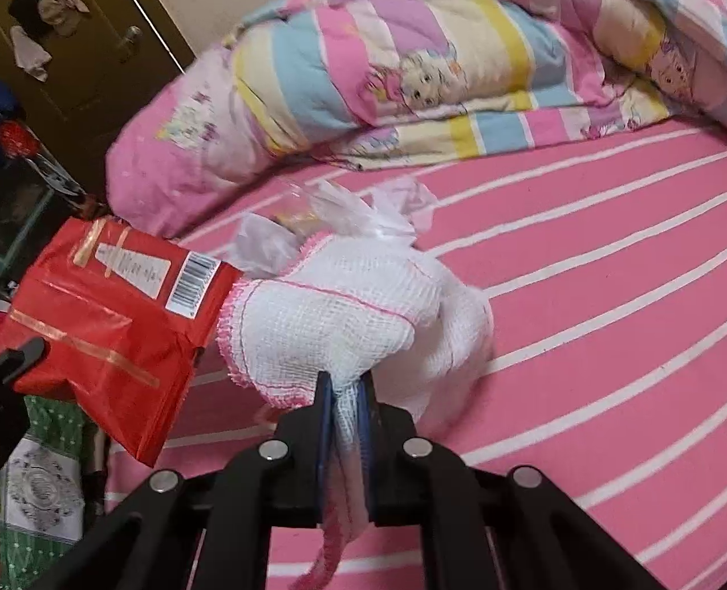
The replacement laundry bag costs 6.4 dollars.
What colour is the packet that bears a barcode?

Red

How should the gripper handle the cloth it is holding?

It should keep a firm grip on the cloth and lift it slowly so that it does not snag or drag nearby items.

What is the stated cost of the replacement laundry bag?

6.4 dollars

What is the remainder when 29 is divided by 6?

The remainder is 5, since 6 multiplied by 4 is 24.

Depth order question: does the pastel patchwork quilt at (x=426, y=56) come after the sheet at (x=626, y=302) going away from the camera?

yep

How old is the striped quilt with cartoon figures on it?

The age of the quilt cannot be determined from the photo.

